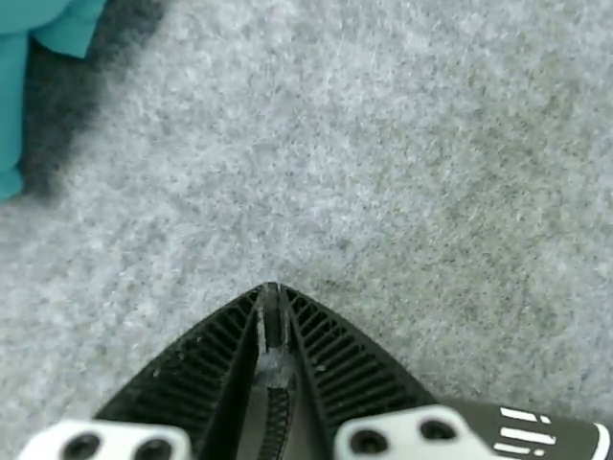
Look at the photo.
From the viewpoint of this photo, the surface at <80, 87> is 13 cm away.
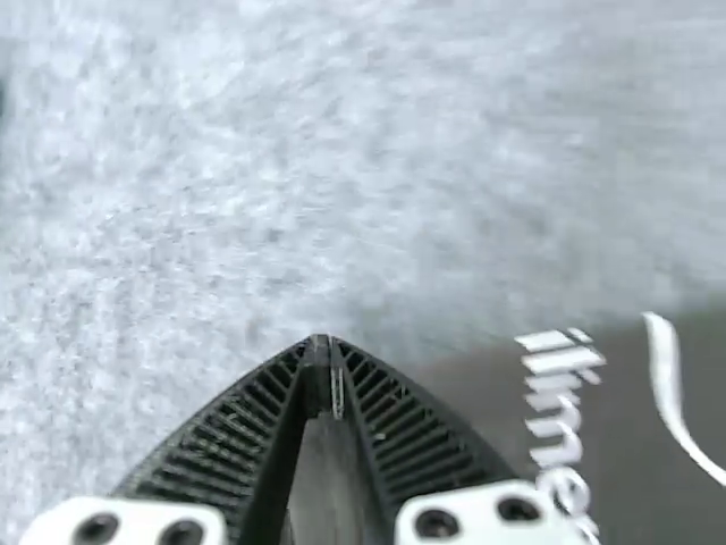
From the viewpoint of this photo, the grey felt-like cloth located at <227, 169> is 15 cm away.
